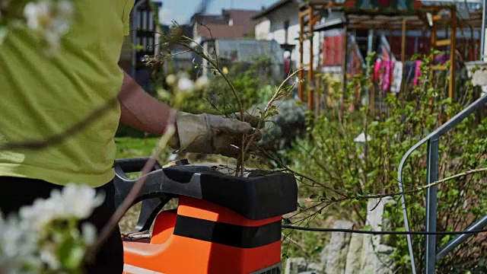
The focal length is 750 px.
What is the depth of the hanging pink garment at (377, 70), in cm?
550.4
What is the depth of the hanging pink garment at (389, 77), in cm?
591.8
